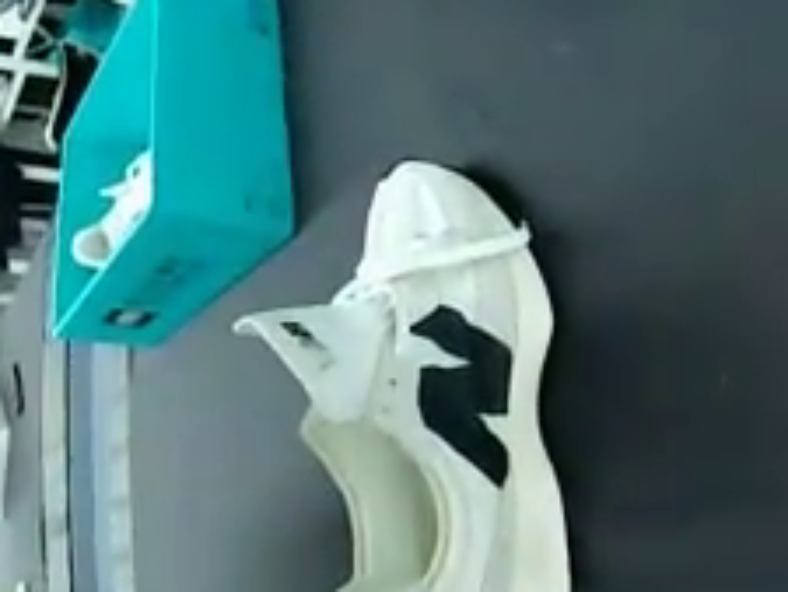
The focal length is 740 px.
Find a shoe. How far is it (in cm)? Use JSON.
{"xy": [443, 443], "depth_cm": 36.0}
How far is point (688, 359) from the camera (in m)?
0.322
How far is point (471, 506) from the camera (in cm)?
35.5
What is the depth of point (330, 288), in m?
0.602
